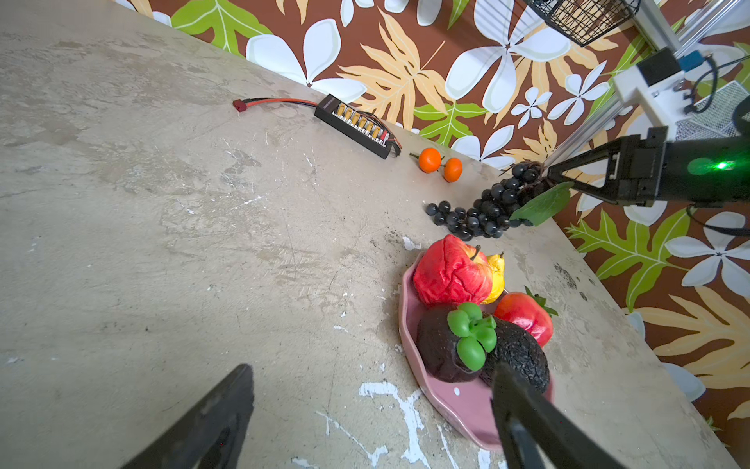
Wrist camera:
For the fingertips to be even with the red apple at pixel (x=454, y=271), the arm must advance 6 in.
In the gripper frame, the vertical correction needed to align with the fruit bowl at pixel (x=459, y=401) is 6 in down.
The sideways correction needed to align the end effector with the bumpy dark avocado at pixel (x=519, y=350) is 5 in right.
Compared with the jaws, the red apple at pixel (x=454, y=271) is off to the right.
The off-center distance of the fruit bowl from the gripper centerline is 3 in right.
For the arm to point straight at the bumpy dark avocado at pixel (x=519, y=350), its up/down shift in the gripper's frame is 4 in down.
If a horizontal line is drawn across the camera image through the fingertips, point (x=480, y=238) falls above it.
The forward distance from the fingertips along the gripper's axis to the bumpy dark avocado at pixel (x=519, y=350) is 4 in.
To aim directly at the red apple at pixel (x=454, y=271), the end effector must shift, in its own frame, down.
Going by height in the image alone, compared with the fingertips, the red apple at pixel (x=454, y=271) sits higher.
